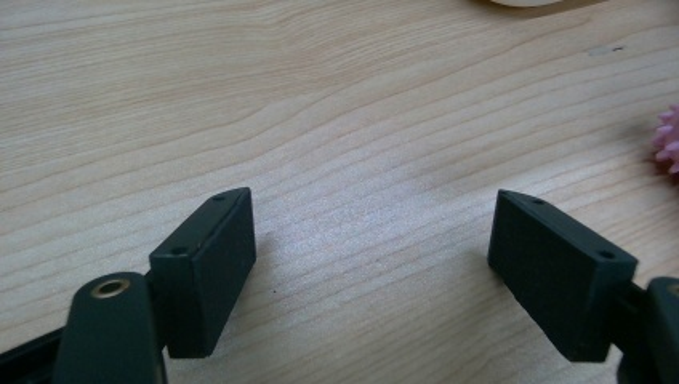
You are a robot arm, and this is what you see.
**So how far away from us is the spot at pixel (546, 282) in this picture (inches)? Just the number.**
2.9

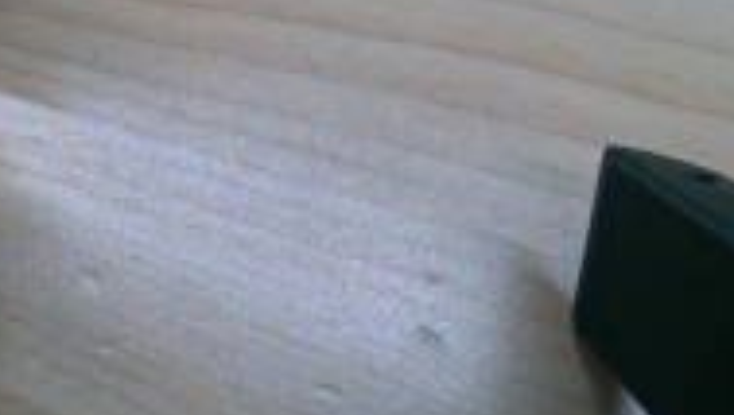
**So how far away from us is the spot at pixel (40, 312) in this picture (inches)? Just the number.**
3.8

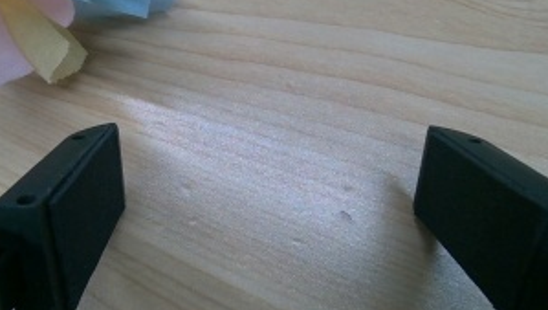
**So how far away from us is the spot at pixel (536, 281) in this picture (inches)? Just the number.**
2.6

